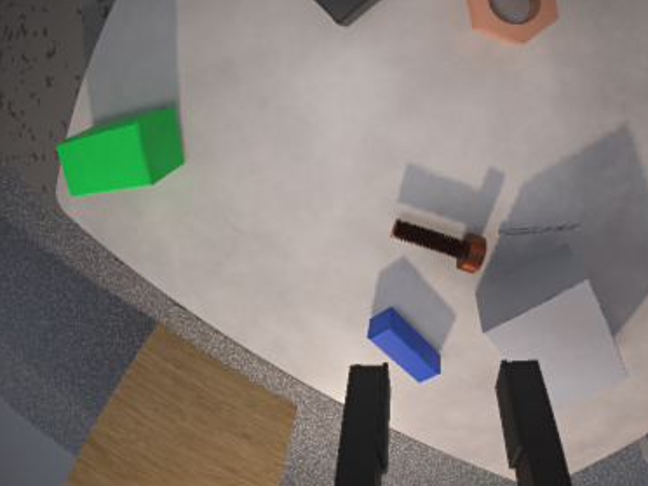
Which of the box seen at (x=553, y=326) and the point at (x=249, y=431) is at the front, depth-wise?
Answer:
the box seen at (x=553, y=326)
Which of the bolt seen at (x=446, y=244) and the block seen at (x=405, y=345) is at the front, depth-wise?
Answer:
the bolt
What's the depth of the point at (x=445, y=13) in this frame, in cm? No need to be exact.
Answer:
16 cm
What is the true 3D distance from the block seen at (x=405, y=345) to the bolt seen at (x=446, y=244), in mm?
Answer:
78 mm
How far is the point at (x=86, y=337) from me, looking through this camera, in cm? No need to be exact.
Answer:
170 cm
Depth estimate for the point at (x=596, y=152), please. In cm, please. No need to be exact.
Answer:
17 cm
